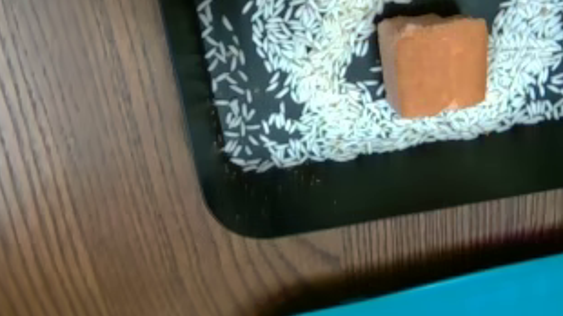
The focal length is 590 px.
Give me the width of the small orange food cube @ (434,49), please.
A. 39 mm
B. 134 mm
C. 21 mm
D. 72 mm
=> A.
What depth does the camera see the small orange food cube @ (434,49) at?
A. 371 mm
B. 618 mm
C. 223 mm
=> C.
